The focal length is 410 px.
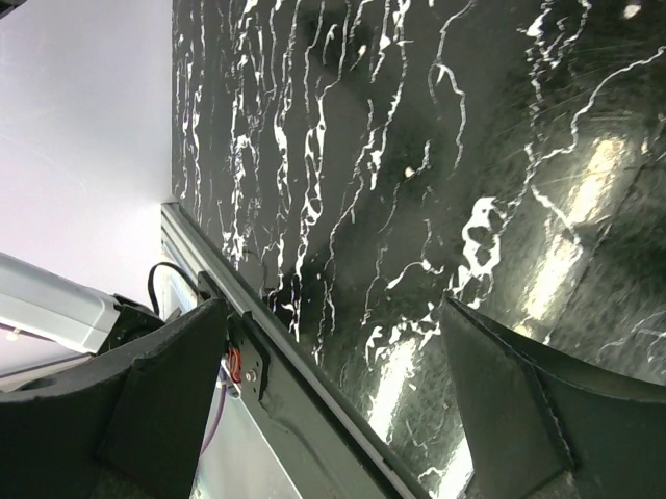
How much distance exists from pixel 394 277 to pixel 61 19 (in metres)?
0.556

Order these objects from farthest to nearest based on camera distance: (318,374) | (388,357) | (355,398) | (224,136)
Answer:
(224,136), (318,374), (355,398), (388,357)

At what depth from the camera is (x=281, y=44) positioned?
0.343 m

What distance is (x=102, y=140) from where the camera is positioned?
610 millimetres

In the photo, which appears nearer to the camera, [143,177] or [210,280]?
[210,280]

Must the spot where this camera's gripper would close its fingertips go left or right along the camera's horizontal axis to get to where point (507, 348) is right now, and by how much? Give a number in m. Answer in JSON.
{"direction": "right", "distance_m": 0.041}

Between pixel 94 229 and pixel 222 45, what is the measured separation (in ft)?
1.343

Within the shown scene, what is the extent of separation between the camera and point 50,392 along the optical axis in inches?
2.59

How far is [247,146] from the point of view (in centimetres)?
42.1

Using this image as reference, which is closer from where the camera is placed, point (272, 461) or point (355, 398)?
point (355, 398)

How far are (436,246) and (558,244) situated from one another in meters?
0.071

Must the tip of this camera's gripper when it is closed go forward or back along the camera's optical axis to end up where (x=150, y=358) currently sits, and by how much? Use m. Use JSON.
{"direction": "back", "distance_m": 0.060}

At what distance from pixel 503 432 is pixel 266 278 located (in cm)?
35.0

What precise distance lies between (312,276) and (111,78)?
0.458 metres

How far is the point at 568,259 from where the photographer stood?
7.17 inches

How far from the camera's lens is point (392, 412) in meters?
0.295

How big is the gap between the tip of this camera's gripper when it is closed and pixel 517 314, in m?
0.109

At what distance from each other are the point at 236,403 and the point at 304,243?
304mm

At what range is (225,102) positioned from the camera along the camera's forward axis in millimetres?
447

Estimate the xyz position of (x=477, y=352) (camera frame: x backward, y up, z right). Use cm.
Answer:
(-11.1, -2.7, 3.8)

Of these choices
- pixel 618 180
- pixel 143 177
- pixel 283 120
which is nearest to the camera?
pixel 618 180

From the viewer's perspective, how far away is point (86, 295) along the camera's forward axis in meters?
0.404

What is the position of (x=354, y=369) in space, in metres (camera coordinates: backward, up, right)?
(-0.325, -0.092, 0.014)

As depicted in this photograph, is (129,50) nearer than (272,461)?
No

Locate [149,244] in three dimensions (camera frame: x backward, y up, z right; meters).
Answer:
(-0.738, 0.017, -0.341)

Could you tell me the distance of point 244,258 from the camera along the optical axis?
46.6 cm

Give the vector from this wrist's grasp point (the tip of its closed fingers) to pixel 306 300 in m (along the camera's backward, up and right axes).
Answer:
(-0.220, -0.023, -0.026)
